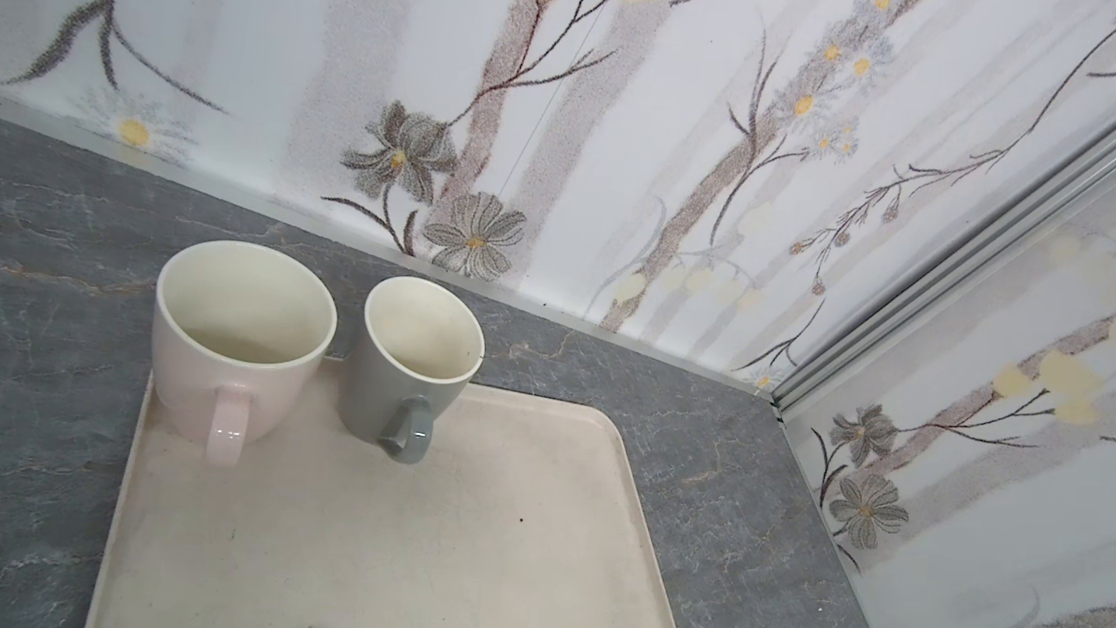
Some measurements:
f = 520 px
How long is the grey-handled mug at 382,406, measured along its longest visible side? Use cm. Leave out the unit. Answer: 11.2
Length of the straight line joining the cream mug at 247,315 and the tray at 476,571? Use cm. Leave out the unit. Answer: 21.4
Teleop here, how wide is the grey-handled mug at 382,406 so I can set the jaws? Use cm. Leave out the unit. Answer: 6.5
